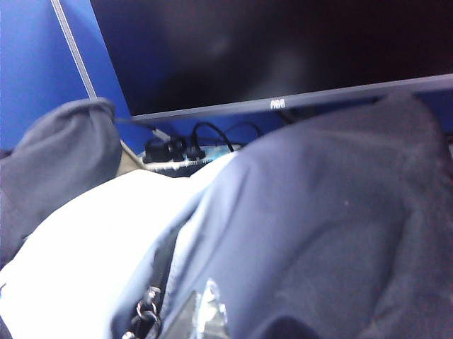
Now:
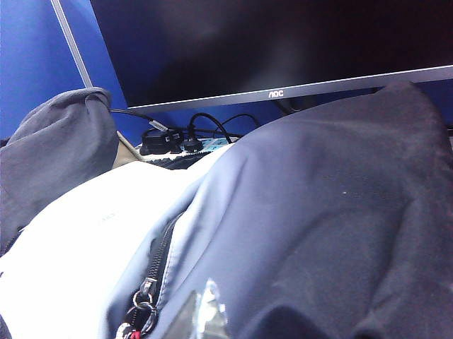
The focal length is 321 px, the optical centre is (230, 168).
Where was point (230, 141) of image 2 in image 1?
[232, 149]
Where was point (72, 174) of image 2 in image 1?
[76, 183]
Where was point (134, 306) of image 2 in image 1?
[138, 315]
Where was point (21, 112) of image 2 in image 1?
[25, 122]
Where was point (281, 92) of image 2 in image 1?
[282, 102]
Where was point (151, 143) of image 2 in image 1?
[154, 152]
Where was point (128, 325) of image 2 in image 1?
[132, 335]
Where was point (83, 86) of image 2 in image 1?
[87, 96]
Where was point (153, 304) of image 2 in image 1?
[156, 313]
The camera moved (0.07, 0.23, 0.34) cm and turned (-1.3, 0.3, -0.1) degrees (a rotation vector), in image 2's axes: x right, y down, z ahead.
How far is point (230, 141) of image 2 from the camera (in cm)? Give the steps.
Same point in image 1: (232, 149)
Lens distortion: small
Corrected for the turn = (232, 149) rotated by (1.3, -0.3, 0.1) degrees = (230, 142)
Disparity in y = 142 − 141 = 1 px, too small to triangulate
Depth ≈ 66.5 cm
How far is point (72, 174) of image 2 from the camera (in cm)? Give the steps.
Same point in image 1: (76, 183)
Lens distortion: small
Corrected for the turn = (76, 183) rotated by (1.3, -0.3, 0.1) degrees = (74, 175)
Disparity in x = 74 − 72 = 2 px, too small to triangulate
Depth ≈ 43.0 cm
